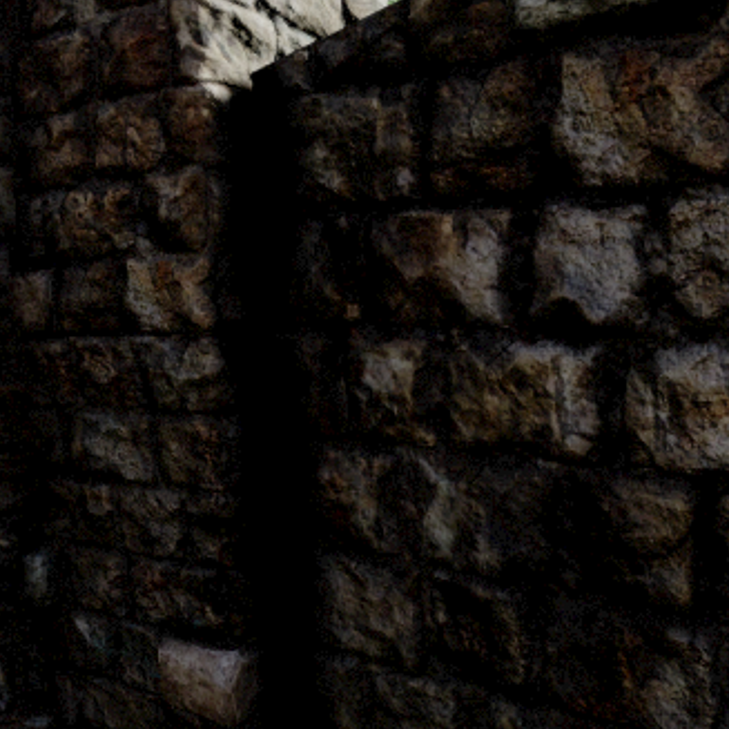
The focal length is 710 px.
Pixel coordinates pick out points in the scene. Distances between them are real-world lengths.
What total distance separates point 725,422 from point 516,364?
28.7 inches

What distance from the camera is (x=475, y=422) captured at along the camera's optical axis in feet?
8.68

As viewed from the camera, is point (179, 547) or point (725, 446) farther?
point (179, 547)

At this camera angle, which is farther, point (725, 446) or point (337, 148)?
point (337, 148)

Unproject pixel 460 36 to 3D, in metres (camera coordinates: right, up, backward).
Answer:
(0.36, 1.17, -2.50)

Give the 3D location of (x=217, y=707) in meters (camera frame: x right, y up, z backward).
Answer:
(-0.59, -1.45, -3.15)

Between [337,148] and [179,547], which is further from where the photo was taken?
[179,547]

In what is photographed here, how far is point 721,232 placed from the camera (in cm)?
208

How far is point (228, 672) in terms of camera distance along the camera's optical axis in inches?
122

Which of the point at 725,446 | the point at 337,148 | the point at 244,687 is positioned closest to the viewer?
the point at 725,446

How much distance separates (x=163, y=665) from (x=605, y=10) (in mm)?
3149

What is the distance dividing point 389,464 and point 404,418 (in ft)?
0.71

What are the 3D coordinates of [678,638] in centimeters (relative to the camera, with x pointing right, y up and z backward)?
(108, -93, -233)

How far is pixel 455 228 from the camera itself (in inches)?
102

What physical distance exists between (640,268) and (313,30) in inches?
80.1

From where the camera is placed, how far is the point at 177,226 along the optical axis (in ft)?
9.81

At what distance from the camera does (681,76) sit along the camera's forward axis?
2.10 metres

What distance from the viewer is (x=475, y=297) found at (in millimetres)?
2577

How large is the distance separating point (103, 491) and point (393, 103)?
217 centimetres

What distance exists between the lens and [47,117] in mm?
3362

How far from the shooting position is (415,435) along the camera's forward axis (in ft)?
9.20

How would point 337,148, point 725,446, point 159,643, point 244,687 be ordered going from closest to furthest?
point 725,446 → point 337,148 → point 244,687 → point 159,643

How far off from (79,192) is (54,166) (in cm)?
20
